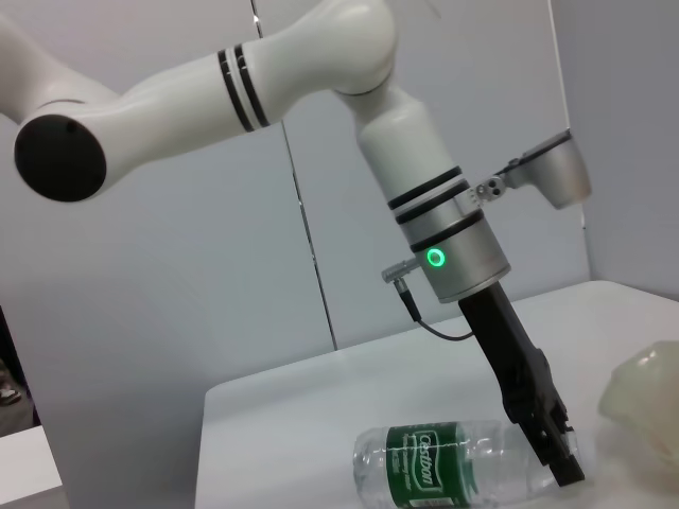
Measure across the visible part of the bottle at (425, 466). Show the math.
Actual size ≈ 14.2 cm
Edges: (353, 470), (538, 461)
Size in pixels = sqrt((538 - 353)^2 + (470 - 461)^2) = 185 px
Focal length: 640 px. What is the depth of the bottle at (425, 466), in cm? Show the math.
Depth = focal length * actual size / size in pixels = 640 * 14.2 / 185 = 49.1 cm
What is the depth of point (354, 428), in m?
0.671
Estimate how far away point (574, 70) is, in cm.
88.2
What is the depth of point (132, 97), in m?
0.434
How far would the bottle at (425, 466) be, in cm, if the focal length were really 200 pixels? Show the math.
Depth = focal length * actual size / size in pixels = 200 * 14.2 / 185 = 15.4 cm
